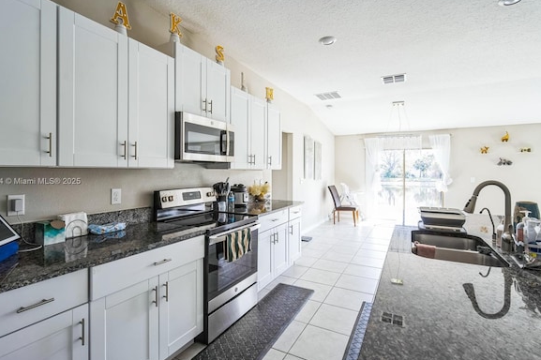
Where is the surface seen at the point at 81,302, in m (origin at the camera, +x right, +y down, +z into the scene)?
(-0.89, 0.58, 1.24)

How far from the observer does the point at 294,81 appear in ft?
13.9

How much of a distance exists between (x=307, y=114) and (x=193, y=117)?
3.90m

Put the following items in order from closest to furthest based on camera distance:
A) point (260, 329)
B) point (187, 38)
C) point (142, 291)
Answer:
point (142, 291)
point (260, 329)
point (187, 38)

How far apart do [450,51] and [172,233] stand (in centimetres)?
365

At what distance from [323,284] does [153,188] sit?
87.0 inches

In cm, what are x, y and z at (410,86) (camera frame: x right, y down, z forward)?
(231, -155, 460)

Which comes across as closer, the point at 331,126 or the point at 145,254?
the point at 145,254

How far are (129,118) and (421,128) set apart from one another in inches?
281

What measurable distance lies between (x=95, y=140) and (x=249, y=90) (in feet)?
8.19

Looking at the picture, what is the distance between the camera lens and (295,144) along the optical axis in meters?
5.18

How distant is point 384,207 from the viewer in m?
7.59

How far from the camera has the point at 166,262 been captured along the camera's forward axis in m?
1.67

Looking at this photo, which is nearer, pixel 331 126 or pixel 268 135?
pixel 268 135

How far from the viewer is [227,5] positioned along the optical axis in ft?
7.61

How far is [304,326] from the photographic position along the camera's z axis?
235 centimetres

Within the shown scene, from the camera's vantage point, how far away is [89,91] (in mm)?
1575

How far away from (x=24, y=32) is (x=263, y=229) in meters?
2.25

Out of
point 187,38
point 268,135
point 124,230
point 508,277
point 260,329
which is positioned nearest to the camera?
point 508,277

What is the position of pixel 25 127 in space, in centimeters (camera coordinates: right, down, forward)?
(-122, -26, 130)

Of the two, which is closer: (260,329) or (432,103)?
(260,329)

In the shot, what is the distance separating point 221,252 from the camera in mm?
2104

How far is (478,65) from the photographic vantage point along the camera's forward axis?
3.69 m
